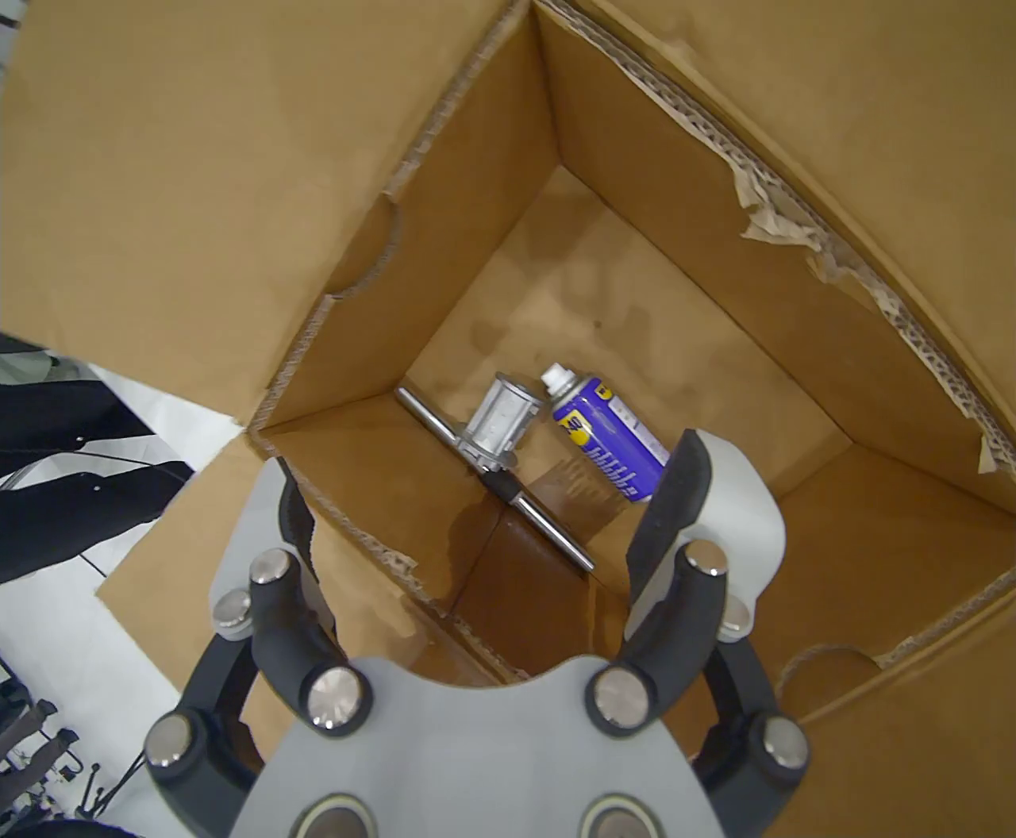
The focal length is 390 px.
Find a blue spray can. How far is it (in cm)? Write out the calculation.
Pixel: (587, 409)
Edge pixels: (582, 448), (626, 406)
Apparent span = √((626 − 582)² + (448 − 406)²) = 61 px
Physical span ≈ 4.3 cm
Depth = focal length × physical span ÷ apparent span = 390 × 4.3 ÷ 61 = 27.5 cm
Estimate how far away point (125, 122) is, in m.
0.105
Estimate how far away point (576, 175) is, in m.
0.266
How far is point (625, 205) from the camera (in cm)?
24.5
